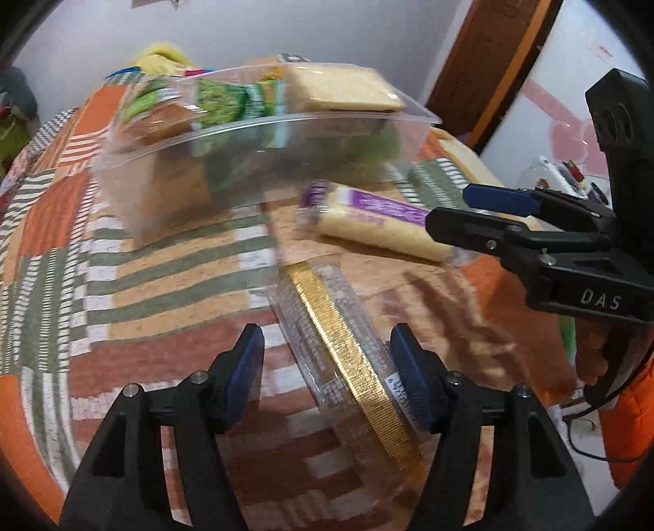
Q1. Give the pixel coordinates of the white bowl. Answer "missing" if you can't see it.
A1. missing

Q2. Where in the image do you see a gold-striped packet, and how far from the camera (in metres)? Answer "missing" if you can't see it.
A2. [347, 355], 0.098 meters

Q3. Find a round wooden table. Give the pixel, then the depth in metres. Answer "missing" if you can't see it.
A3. missing

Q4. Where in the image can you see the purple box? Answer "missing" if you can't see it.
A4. missing

